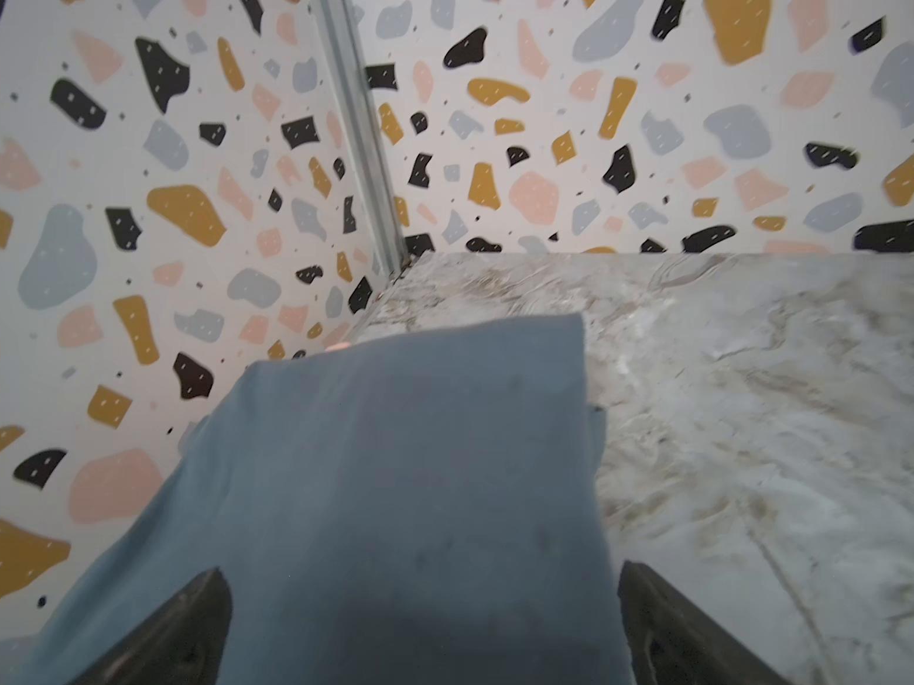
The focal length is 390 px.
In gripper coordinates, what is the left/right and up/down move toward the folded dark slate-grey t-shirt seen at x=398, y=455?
11 mm left / 32 mm down.
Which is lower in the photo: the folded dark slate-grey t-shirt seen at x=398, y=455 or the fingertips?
The fingertips.
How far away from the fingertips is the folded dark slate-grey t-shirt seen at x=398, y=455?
About 94 mm.
